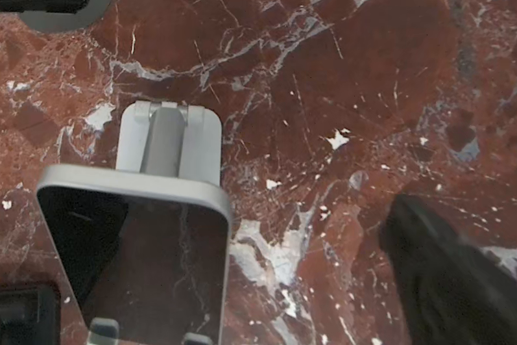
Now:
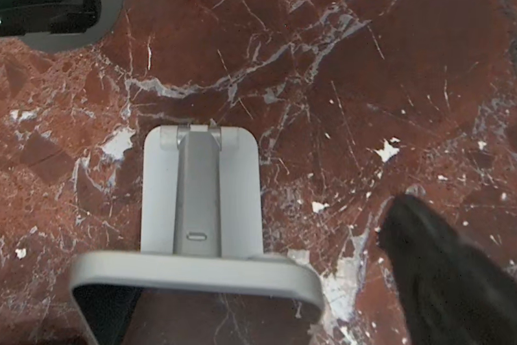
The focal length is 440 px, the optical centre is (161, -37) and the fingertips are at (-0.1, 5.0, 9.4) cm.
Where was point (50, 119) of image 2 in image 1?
[42, 91]
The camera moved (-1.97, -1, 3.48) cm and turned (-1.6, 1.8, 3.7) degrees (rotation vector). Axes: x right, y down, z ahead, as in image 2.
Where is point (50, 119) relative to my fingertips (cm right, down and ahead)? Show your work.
Same point in image 1: (42, 91)
Lens distortion: small
Without the rotation = (42, 91) rotated by (1.6, -1.8, -3.7) degrees = (36, 87)
Disparity in y = 87 - 119 = -32 px
Pixels from centre = 87 - (-37) = 124 px
Depth = (focal length × move down - pixels from centre × move ahead) / disparity = (440 × (-1) - 124 × 3.48) / (-32) = (-440 - 431.52) / (-32) = -871.52 / (-32) = 27.2 cm
Right of the camera ≈ -6.8 cm
Down from the camera ≈ 9.0 cm
From the fingertips = (right, down, depth) - fingertips = (-6.8, 9.0, 27.2) - (-0.1, 5.0, 9.4) = (-6.7, 4.0, 17.8) cm
Would the fingertips close on that exact spot? no
